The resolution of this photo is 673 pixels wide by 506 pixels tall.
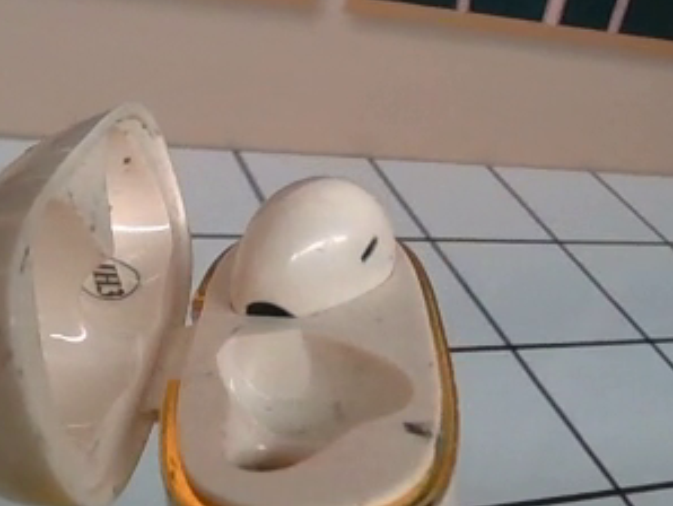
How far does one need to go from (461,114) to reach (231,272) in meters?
0.573

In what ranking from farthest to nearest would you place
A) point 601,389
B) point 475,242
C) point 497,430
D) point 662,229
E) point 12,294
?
point 662,229 > point 475,242 > point 601,389 > point 497,430 > point 12,294

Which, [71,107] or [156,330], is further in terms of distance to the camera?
[71,107]

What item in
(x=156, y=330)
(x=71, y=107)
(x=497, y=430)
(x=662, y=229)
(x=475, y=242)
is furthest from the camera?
(x=662, y=229)

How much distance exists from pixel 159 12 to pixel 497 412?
293 mm

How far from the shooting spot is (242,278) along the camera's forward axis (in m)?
0.082

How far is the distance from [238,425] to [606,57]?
2.109 ft

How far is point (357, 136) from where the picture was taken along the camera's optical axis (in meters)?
0.618

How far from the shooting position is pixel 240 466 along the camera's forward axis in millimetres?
65

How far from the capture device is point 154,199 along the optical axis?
0.097 meters

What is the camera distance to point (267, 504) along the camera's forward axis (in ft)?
0.192

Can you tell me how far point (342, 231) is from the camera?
8.3 centimetres

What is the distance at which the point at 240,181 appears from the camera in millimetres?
552

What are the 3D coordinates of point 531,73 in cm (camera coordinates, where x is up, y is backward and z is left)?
(12.6, -64.2, -13.7)

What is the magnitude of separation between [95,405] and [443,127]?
579 mm

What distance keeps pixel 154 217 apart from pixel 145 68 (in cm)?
45.8

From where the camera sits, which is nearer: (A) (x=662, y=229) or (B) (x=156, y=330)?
(B) (x=156, y=330)

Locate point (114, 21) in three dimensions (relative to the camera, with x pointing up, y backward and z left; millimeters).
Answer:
(132, -508, 128)

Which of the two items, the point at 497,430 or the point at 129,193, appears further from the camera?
the point at 497,430

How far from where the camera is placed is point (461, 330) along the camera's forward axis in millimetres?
488

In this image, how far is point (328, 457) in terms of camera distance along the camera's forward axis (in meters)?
0.063

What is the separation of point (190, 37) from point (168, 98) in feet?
0.135

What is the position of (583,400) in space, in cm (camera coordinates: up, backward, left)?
(-7.6, -46.5, -12.7)
